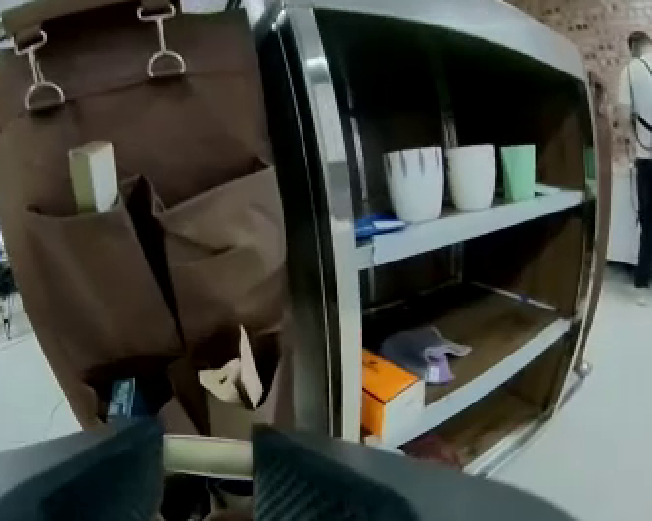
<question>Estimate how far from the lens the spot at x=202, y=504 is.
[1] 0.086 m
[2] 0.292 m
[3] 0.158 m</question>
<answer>2</answer>
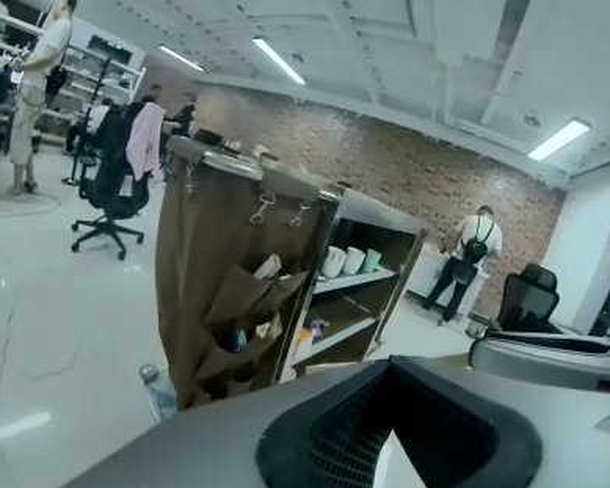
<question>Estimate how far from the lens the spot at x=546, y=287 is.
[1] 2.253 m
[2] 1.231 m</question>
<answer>2</answer>
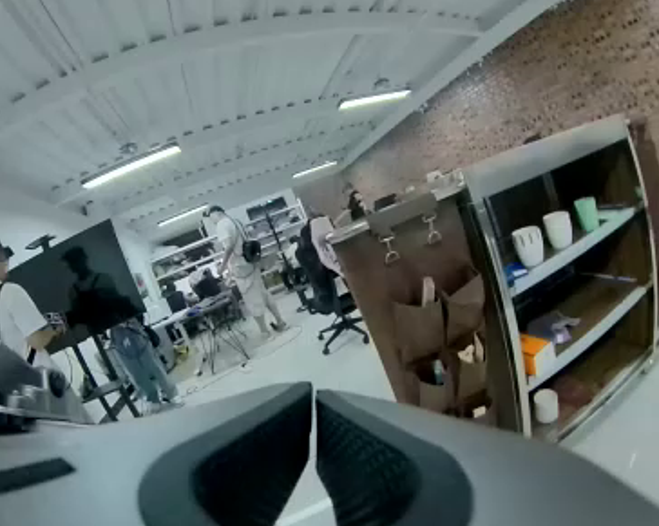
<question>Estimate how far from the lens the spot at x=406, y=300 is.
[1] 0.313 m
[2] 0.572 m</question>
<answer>2</answer>
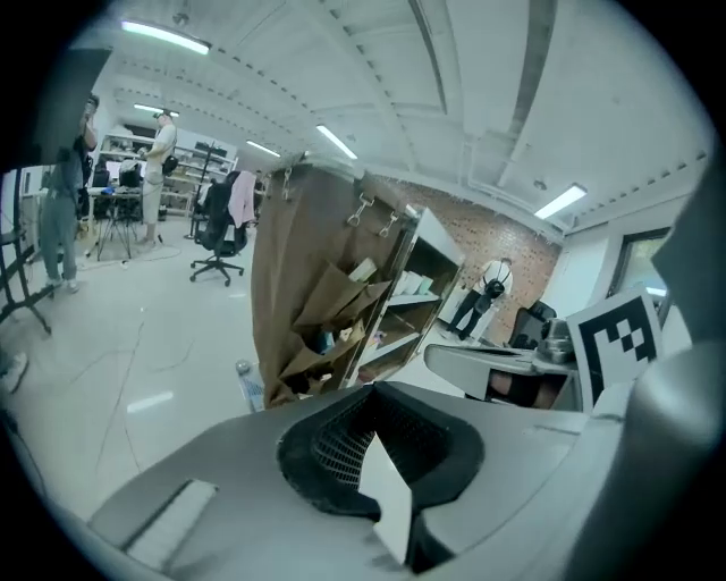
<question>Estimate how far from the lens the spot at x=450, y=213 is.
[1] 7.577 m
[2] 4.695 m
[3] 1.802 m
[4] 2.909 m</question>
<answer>4</answer>
